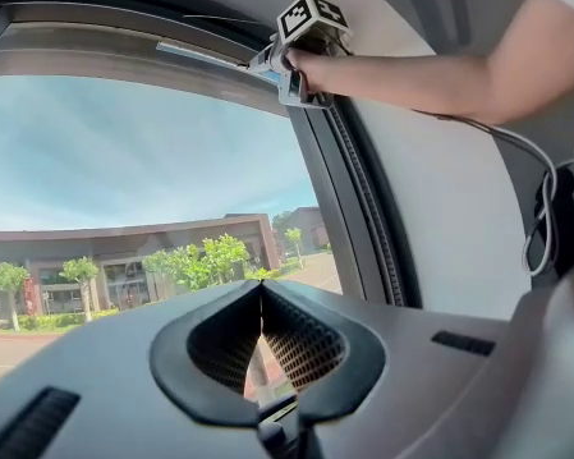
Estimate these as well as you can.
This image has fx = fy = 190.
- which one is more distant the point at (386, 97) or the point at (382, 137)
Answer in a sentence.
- Seen from the camera, of the point at (386, 97) and the point at (382, 137) the further one is the point at (382, 137).
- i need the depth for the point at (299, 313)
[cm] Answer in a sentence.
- The estimated depth of the point at (299, 313) from the camera is 8.5 centimeters.
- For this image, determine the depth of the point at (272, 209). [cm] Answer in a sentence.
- The camera's distance to the point at (272, 209) comes out to 48.3 centimeters.
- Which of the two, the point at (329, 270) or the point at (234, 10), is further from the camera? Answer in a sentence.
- Between the point at (329, 270) and the point at (234, 10), the object deeper in the scene is the point at (329, 270).
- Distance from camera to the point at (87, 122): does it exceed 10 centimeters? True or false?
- true
